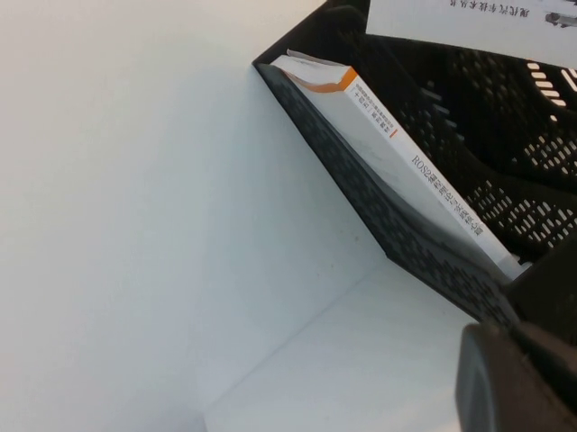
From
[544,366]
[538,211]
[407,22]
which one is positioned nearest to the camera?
[544,366]

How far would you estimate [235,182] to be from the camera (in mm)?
542

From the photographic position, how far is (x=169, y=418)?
58.3 centimetres

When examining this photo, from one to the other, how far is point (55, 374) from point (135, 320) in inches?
3.48

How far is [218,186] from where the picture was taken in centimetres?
53.6

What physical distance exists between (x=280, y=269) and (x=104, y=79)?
25.6 cm

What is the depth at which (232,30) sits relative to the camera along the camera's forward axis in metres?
0.505

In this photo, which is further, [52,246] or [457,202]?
[52,246]

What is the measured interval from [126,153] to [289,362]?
10.75 inches

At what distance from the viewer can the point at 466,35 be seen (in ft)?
1.006

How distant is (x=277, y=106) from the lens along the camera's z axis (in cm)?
53.7

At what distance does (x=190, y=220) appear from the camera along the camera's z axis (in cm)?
53.5

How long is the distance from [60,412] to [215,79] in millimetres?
357

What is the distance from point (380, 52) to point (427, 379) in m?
0.288

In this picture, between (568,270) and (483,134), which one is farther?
(483,134)

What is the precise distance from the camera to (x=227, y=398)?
59.5cm

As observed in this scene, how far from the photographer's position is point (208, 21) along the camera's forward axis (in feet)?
1.625

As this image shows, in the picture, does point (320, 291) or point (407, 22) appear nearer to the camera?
point (407, 22)

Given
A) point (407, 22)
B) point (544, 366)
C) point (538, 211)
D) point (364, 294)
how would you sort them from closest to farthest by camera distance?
point (544, 366), point (407, 22), point (538, 211), point (364, 294)

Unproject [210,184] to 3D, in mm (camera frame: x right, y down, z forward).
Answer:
(-73, -40, 533)

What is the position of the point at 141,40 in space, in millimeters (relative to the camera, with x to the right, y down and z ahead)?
(-125, -161, 478)

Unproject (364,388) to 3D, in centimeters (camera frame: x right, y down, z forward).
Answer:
(7.3, 15.0, 49.7)

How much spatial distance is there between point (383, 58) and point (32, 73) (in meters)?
0.299
